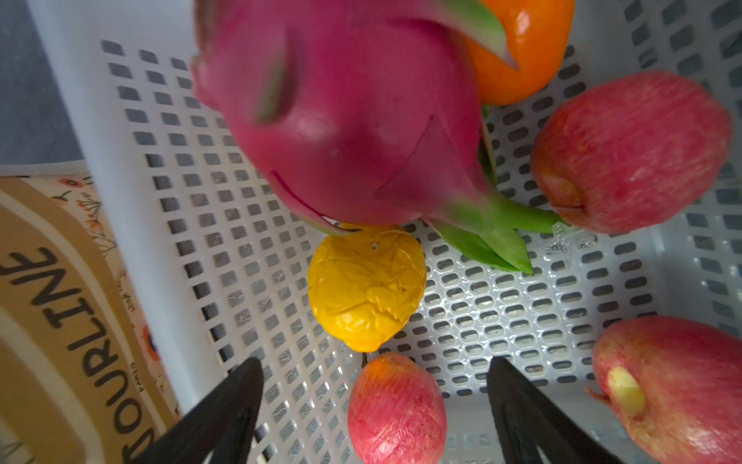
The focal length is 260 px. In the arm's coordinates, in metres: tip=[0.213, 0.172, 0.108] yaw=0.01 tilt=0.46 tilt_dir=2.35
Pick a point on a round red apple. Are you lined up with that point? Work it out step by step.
Round red apple: at (396, 406)
Going straight down, the gripper lands at: (393, 326)
Offset right in the picture ≈ 0.000 m
Offset up in the picture ≈ -0.048 m
Picture right, in the arm's axes = (cos(yaw), sin(yaw)) = (cos(0.01), sin(0.01)) = (1.000, 0.010)
Picture up, in the arm's axes = (-sin(yaw), cos(yaw)) = (-0.010, 1.000)
Move = offset right * picture right + offset up * picture up = 0.000 * (1.000, 0.010) + (-0.048) * (-0.010, 1.000) = (0.000, -0.048) m
Target = tip + move = (0.213, 0.172) + (0.000, -0.048) = (0.213, 0.124) m
Distance to move = sqrt(0.000^2 + (-0.048)^2) = 0.048 m
Lined up (within 0.02 m)? 0.048 >= 0.02, so no
